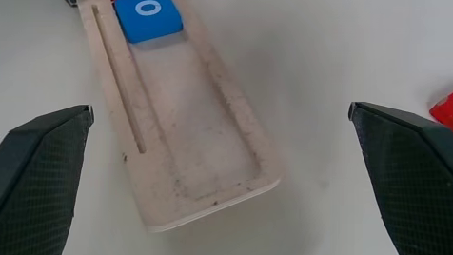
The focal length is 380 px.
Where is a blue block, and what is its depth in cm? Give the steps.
Location: (147, 14)
Opposite edges: (120, 22), (175, 7)
Span in the image = sqrt((175 - 120)**2 + (22 - 7)**2) = 57 px
True span ~ 3.4 cm
Depth = focal length * true span / span in the image = 380 * 3.4 / 57 = 22.7 cm
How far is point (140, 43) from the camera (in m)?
0.215
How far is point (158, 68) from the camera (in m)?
0.204
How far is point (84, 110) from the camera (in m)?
0.098
